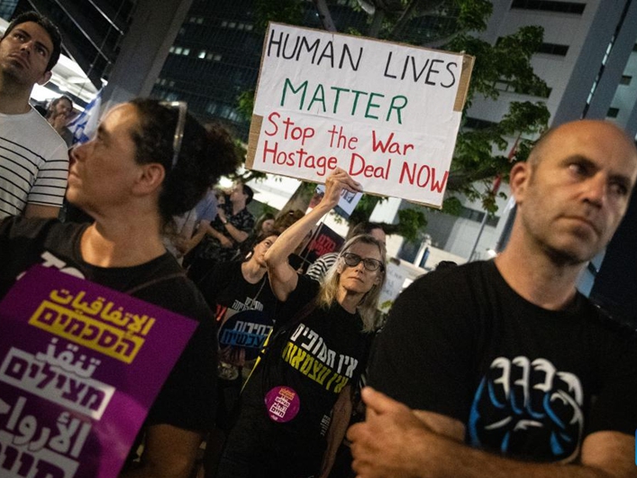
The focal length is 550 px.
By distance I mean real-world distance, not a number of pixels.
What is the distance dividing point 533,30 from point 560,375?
12473mm

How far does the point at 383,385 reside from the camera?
1.53m

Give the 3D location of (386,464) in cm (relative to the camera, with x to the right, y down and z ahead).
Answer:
(17, 56, 137)

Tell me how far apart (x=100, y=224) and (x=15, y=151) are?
3.86 feet

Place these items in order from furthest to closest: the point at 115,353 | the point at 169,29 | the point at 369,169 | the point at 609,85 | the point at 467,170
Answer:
1. the point at 609,85
2. the point at 467,170
3. the point at 169,29
4. the point at 369,169
5. the point at 115,353

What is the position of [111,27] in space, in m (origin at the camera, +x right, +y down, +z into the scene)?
(-11.04, -11.26, 29.52)

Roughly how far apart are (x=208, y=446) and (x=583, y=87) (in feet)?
146

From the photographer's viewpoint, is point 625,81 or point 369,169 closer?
point 369,169

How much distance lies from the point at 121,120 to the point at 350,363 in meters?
2.07

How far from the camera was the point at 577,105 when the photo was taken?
4045cm

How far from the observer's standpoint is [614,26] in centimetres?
4206

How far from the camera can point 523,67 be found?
39.9 ft

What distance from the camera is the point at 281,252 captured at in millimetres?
3314

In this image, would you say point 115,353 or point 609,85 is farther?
point 609,85

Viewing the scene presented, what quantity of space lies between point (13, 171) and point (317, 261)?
2736 millimetres

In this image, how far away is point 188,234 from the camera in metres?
4.60

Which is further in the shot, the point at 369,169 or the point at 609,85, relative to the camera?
the point at 609,85

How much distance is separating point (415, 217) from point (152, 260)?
38.2ft

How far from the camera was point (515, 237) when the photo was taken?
171 centimetres

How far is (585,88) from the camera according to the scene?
135 ft

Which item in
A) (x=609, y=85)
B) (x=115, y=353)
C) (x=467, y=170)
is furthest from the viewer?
(x=609, y=85)

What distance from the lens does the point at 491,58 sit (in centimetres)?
1152

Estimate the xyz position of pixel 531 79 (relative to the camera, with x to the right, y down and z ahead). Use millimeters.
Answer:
(4865, -3637, 12449)
